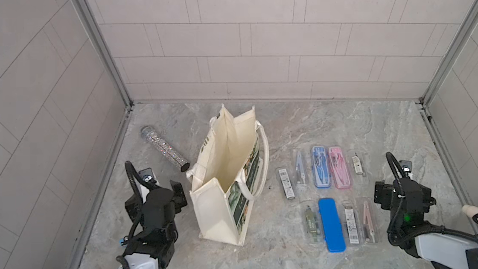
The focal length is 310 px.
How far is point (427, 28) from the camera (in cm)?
102.1
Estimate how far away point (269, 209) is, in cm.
93.3
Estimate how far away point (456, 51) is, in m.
1.045
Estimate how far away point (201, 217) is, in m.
0.767
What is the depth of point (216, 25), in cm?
100.2
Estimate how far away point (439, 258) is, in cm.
59.2
